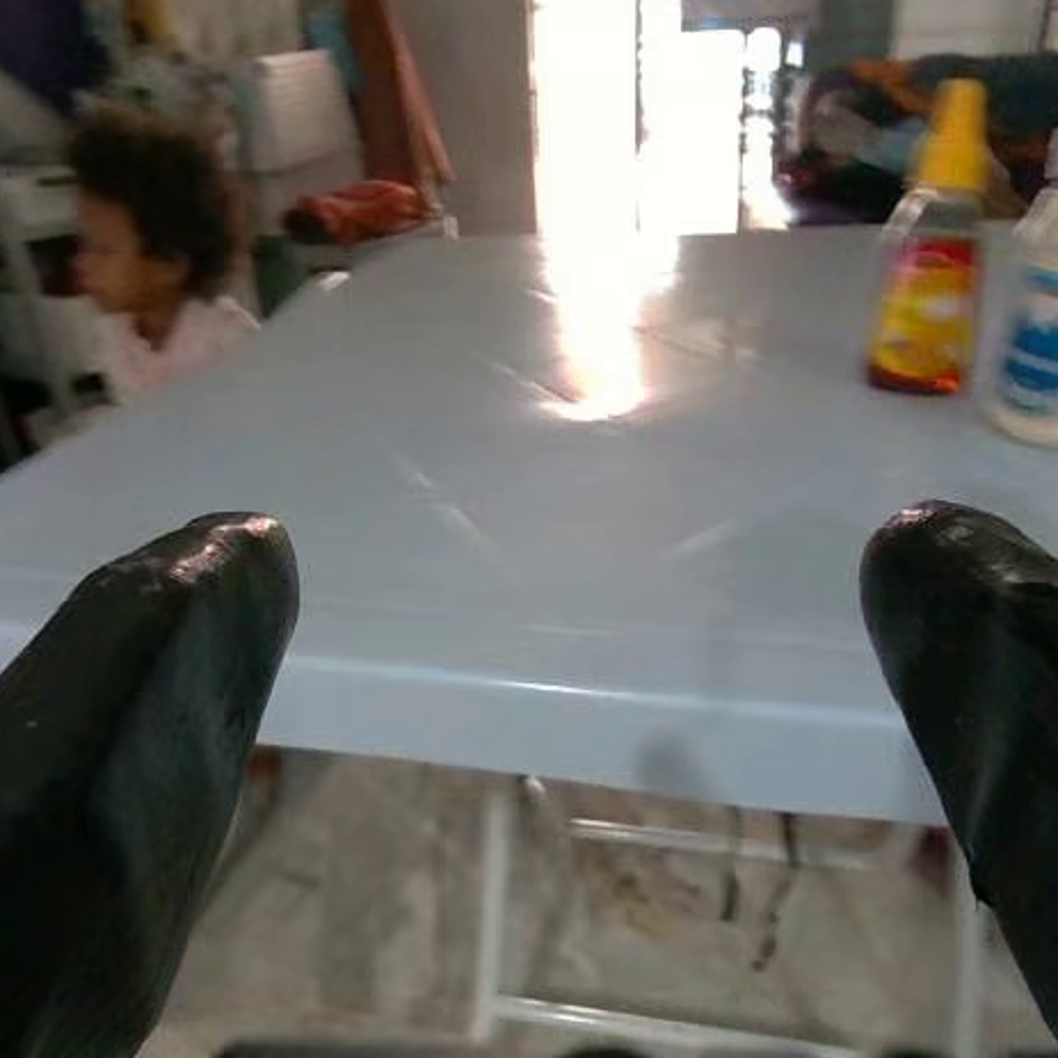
is the sauce bottle seen at (919, 350) thinner than 6 centimeters across
(Y/N) Y
Estimate the distance between the camera and the sauce bottle seen at (919, 350). Tell me briefly. Somewhere near 45.6 centimeters.
Need the sauce bottle seen at (919, 350)'s length. Tell me briefly. Probably 14.4 centimeters.
